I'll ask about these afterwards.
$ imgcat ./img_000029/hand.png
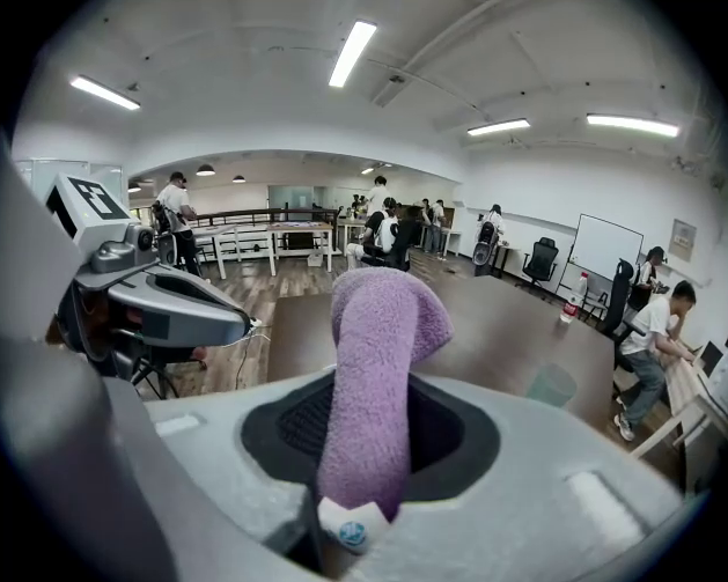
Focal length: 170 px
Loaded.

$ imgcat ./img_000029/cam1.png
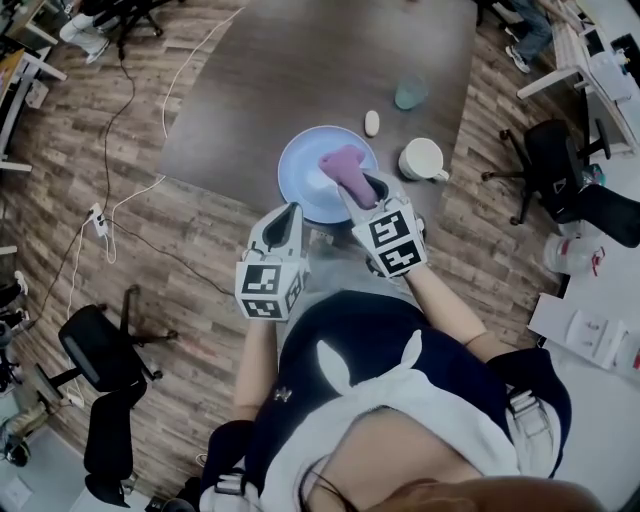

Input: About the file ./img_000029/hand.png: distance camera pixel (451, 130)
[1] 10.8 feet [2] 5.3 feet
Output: [1] 10.8 feet
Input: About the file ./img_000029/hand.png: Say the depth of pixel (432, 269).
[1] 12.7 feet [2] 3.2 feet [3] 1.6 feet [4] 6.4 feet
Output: [1] 12.7 feet
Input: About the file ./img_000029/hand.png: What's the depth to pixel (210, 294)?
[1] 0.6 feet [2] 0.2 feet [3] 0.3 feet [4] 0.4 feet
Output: [4] 0.4 feet
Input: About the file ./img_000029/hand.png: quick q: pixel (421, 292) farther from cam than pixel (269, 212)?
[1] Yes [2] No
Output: [2] No
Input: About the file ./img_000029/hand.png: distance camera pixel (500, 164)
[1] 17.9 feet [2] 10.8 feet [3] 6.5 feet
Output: [2] 10.8 feet
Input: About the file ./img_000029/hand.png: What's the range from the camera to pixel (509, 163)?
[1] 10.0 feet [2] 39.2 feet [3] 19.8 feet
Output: [1] 10.0 feet
